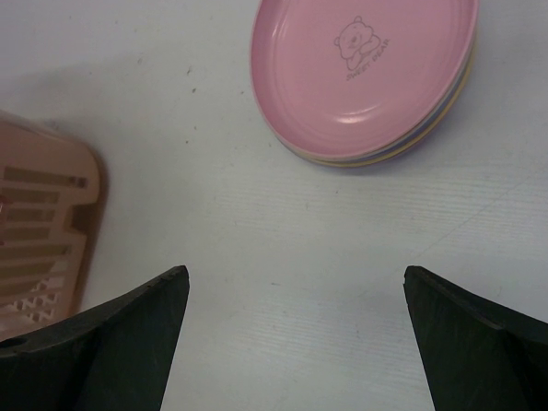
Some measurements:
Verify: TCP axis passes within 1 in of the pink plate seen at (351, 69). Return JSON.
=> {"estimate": false}
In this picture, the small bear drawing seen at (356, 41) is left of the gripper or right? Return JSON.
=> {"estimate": "right"}
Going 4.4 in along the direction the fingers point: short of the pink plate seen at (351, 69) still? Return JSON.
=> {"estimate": true}
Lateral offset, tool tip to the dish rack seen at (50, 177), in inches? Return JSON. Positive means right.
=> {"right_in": -11.2}
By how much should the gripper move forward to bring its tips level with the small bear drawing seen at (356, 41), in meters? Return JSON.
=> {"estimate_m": 0.228}
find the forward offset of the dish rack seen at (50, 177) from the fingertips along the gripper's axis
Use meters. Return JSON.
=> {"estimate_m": 0.233}
